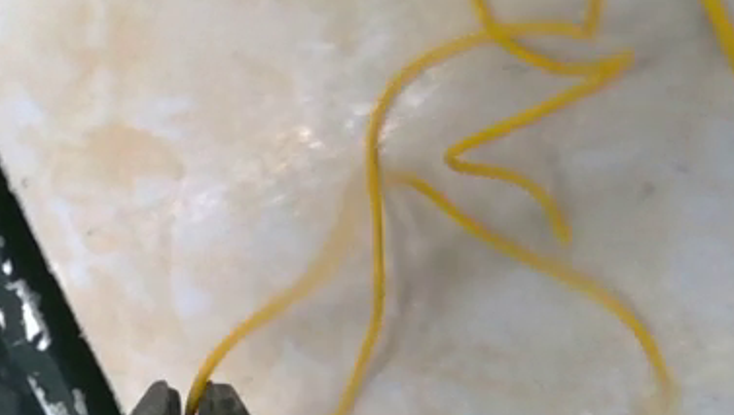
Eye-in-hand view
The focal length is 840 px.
**Camera distance of the spot at (191, 150)?**
17.4 centimeters

**What is the depth value of the spot at (474, 318)?**
16.9 centimeters

**How far away does the spot at (73, 158) sit from the point where this was shot?**
17.9 centimeters

**Given 30 centimeters, is the spot at (164, 347) nearer the camera than that?**
Yes

